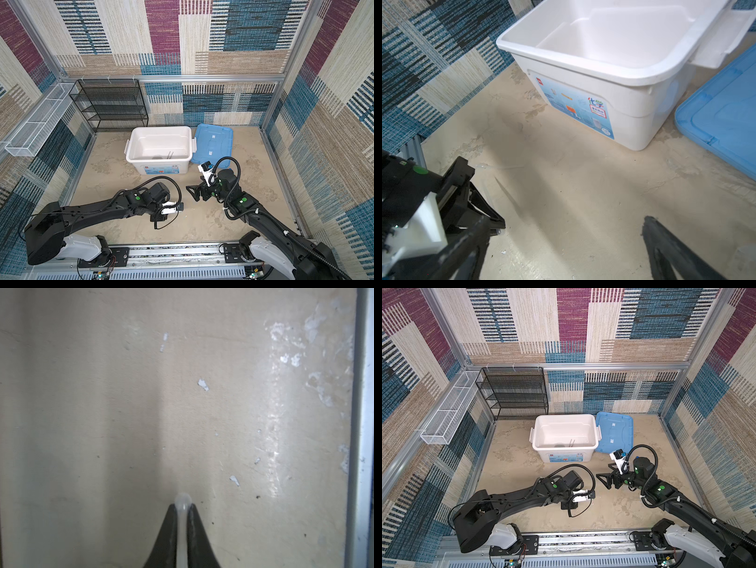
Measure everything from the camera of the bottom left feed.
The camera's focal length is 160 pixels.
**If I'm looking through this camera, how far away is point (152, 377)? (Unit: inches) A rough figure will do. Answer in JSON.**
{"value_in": 6}

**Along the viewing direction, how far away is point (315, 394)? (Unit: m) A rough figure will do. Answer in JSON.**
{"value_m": 0.12}

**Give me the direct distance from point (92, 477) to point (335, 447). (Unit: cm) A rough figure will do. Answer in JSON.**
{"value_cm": 21}

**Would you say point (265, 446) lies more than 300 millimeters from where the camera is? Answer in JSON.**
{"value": false}

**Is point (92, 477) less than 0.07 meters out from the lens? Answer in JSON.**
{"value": false}

